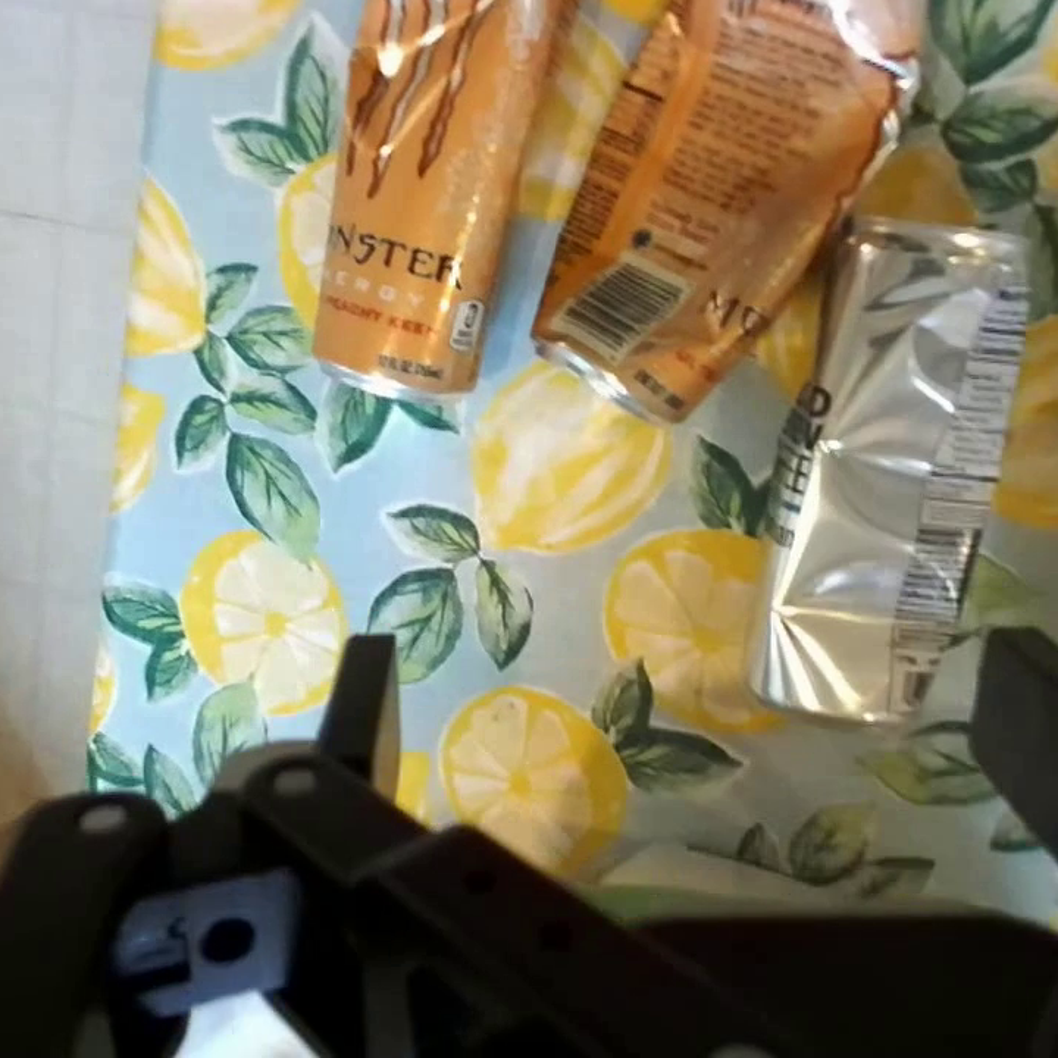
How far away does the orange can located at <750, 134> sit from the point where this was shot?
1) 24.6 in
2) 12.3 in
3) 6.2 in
2) 12.3 in
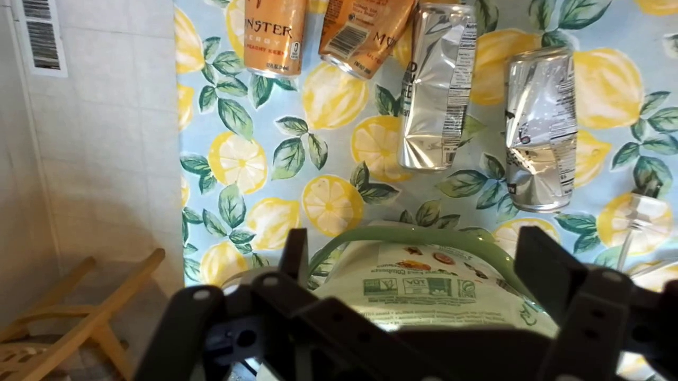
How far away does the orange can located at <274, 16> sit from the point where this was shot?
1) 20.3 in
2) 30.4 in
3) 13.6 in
3) 13.6 in
